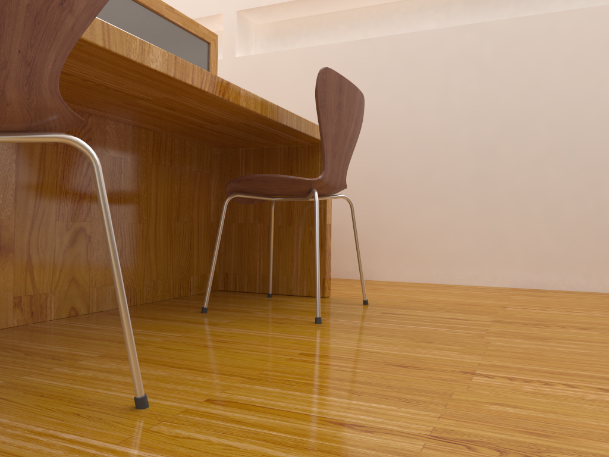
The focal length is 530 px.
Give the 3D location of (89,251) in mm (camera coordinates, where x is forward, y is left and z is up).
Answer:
(1480, 603, -64)

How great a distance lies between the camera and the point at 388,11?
2.82m

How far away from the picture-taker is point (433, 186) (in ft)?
8.20

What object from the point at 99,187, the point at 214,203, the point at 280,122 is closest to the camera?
the point at 99,187

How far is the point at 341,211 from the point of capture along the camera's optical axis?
8.83ft

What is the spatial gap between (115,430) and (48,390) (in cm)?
21

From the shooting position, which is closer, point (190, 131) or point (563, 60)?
point (190, 131)

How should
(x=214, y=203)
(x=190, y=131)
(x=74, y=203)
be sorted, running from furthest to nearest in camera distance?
(x=214, y=203), (x=190, y=131), (x=74, y=203)

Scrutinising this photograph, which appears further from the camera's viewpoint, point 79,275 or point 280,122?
point 280,122

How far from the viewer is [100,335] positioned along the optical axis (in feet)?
3.90

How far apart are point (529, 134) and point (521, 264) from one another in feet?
1.89

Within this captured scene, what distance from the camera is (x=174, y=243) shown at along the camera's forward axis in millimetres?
1822

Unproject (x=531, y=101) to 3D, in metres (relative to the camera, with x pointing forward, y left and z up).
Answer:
(2.33, -1.00, 0.56)

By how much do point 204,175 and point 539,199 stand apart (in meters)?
1.45

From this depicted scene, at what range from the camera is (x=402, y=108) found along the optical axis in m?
2.56

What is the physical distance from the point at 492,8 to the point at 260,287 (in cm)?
182

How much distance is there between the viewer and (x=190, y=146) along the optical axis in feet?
6.22

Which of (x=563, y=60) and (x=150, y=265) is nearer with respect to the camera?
(x=150, y=265)

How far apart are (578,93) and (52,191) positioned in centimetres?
208

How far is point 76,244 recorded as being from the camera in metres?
1.44

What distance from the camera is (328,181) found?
154 cm

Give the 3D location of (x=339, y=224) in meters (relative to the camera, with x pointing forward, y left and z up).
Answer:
(2.69, -0.18, 0.02)

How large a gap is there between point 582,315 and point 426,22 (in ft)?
5.84
